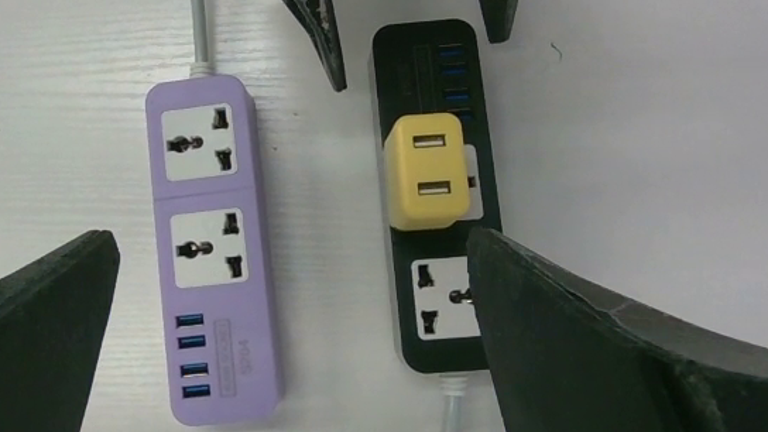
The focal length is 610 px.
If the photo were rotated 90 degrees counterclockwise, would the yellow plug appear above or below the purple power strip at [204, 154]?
Above
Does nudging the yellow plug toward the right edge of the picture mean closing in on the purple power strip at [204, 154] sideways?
No
